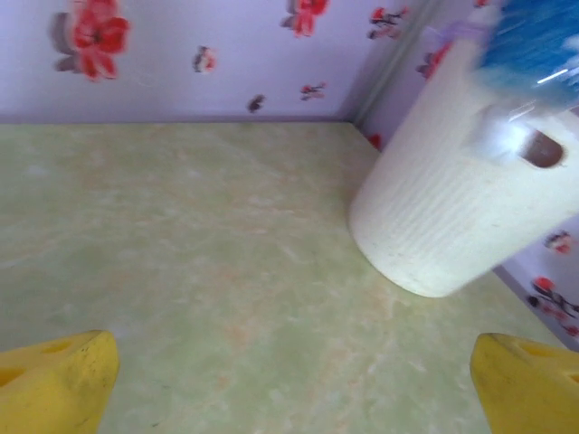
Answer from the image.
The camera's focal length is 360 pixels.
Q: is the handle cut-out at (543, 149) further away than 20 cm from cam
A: yep
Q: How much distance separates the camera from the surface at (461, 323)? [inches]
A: 20.7 in
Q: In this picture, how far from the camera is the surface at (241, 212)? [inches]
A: 19.4 in
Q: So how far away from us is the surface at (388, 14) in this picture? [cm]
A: 69.7 cm
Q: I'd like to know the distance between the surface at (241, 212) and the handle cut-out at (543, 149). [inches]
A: 13.9 in
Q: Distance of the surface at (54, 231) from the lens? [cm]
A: 36.4 cm
